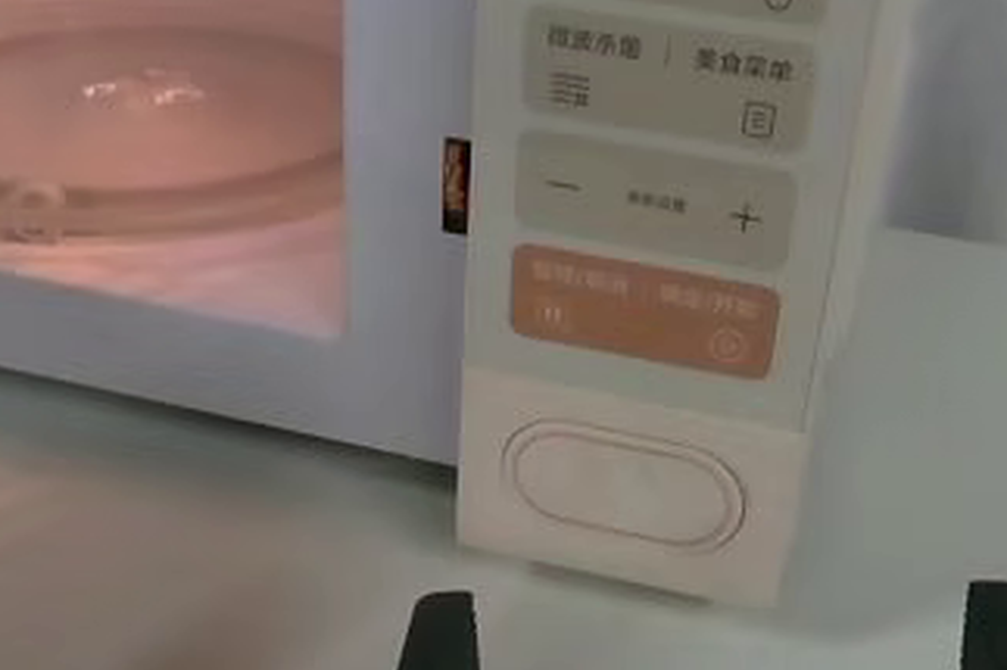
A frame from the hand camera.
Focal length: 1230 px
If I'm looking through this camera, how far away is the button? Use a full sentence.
The distance from the camera to the button is 286 millimetres.
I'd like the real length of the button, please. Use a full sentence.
The actual length of the button is close to 57 millimetres.
